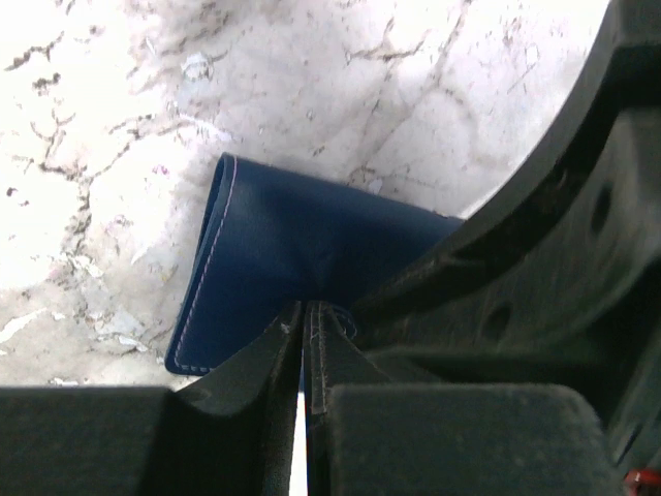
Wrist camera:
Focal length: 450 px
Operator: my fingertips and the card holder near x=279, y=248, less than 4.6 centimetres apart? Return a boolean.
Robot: true
